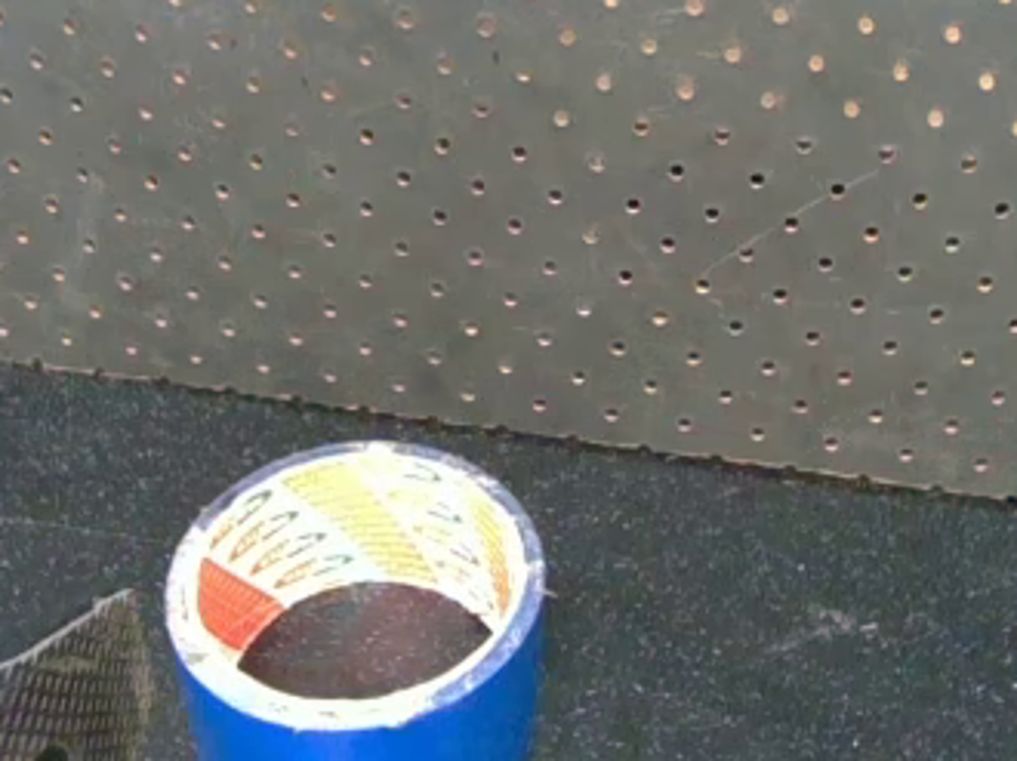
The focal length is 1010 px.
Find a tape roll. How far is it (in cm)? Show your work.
Location: (343, 747)
Endpoints: (174, 641), (541, 635)
Span in pixels = √((541 - 174)² + (641 - 635)²) = 367 px
Physical span ≈ 8.4 cm
Depth = focal length × physical span / span in pixels = 1010 × 8.4 / 367 = 23.1 cm
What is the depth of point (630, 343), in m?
0.348
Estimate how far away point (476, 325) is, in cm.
35.4
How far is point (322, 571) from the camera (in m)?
0.300
